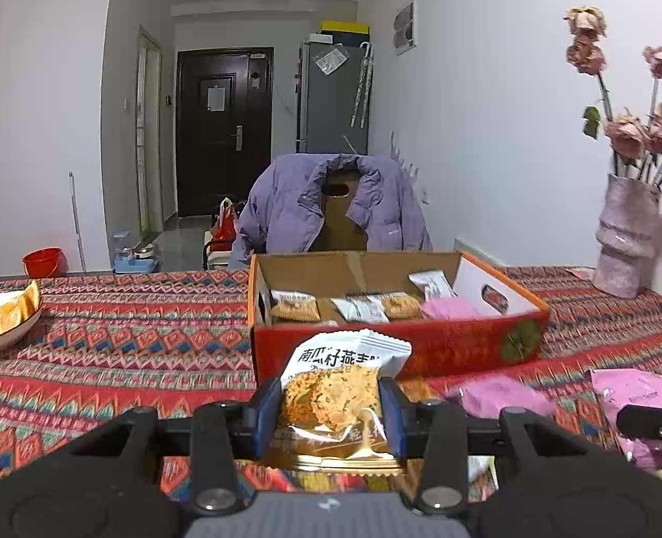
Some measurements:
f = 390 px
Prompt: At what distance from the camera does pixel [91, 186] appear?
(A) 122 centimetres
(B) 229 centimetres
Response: (B)

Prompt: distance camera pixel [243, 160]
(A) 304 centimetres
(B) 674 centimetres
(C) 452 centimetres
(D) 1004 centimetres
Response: (C)

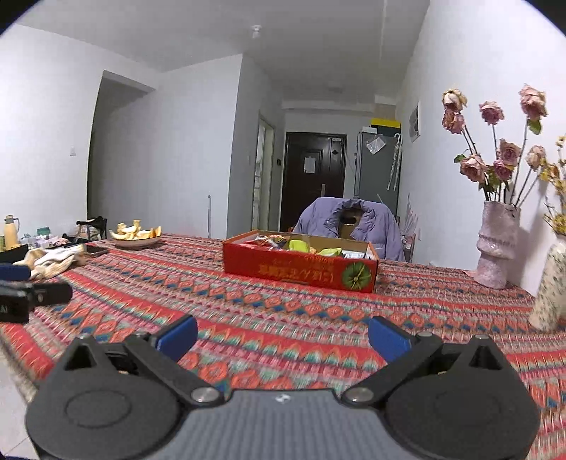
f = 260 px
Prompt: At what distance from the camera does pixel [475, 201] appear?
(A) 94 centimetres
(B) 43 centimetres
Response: (A)

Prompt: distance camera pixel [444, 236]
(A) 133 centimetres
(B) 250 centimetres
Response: (A)

